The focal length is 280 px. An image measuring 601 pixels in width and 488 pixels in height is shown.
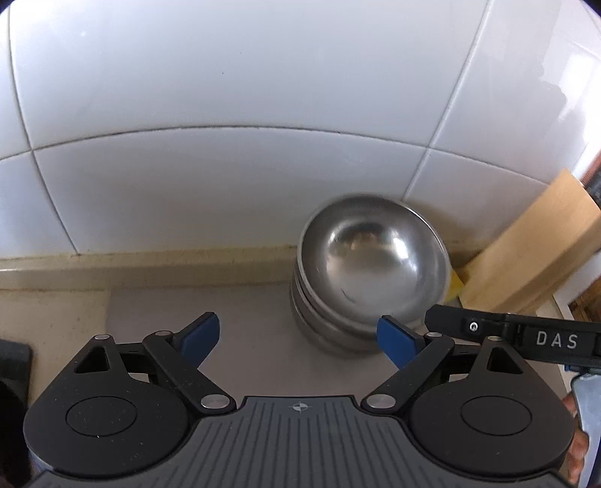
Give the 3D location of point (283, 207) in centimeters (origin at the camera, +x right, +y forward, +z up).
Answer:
(-1.3, 23.6, 3.7)

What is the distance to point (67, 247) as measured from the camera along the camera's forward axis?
21.0cm

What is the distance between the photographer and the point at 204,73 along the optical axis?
0.137 metres

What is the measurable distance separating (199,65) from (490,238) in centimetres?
41.5

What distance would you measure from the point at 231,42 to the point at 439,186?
225 millimetres

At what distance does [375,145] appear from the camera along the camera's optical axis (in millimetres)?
201

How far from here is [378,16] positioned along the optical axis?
0.402 feet

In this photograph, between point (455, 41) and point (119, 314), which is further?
point (119, 314)

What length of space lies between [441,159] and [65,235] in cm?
36.1

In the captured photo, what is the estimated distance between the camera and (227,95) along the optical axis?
15.2cm

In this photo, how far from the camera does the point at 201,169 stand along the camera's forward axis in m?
0.190

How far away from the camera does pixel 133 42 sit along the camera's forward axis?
4.19 inches

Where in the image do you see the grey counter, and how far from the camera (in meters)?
[248,312], 0.262 meters

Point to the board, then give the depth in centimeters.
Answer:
(533, 255), 19.4 centimeters

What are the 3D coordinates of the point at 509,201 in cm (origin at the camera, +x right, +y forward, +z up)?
(27.9, 29.0, 6.6)

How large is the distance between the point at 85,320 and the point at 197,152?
202 mm

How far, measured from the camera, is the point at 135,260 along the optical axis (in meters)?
0.232

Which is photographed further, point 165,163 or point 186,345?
point 165,163

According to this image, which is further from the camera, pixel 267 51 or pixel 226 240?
pixel 226 240
